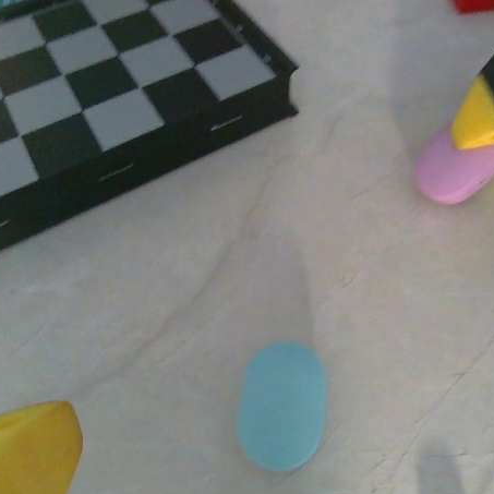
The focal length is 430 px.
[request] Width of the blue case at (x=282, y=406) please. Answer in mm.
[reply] About 40 millimetres.
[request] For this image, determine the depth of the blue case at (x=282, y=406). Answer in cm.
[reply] About 20.0 centimetres.
